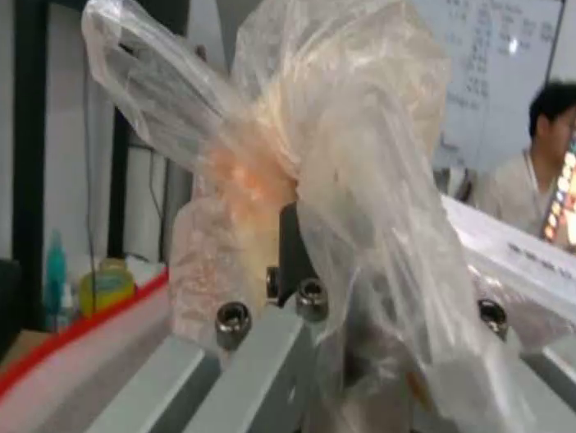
**Tell me how far into the scene pixel (521, 122) sits, measured from the camera.
1) 140 centimetres
2) 72 centimetres
3) 275 centimetres
4) 538 centimetres**
3

**Tell me how far into the scene pixel (10, 154) sits, measured from the camera.
1) 234 centimetres
2) 48 centimetres
3) 81 centimetres
4) 138 centimetres**
3

**Tell me how far into the scene pixel (518, 10) sits, measured from the camera.
1) 260 centimetres
2) 145 centimetres**
1

**Tell me how far into the scene pixel (120, 154) sits, measured from the camera.
1) 136 centimetres
2) 248 centimetres**
1

**Tell me how far into the scene pixel (519, 181) sits, measured from the camera.
1) 174 centimetres
2) 303 centimetres**
1

**Tell me how far into the scene pixel (459, 71) sits, measured from the camera.
1) 158 centimetres
2) 271 centimetres
3) 463 centimetres**
2

